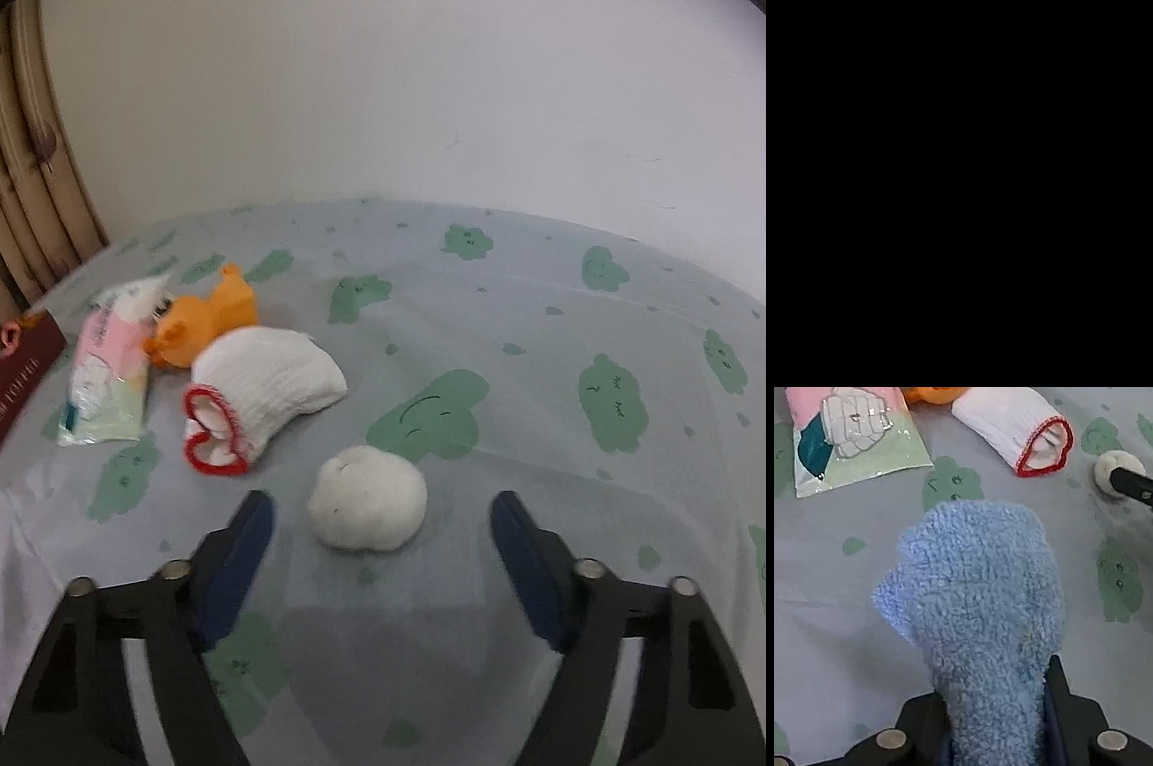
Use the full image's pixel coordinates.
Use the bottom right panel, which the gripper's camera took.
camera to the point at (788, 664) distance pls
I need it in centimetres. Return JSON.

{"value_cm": 16.7}

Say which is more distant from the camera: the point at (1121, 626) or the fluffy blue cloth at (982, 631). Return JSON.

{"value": "point at (1121, 626)"}

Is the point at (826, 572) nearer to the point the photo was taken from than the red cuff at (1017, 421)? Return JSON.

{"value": true}

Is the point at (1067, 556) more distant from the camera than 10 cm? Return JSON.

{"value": true}

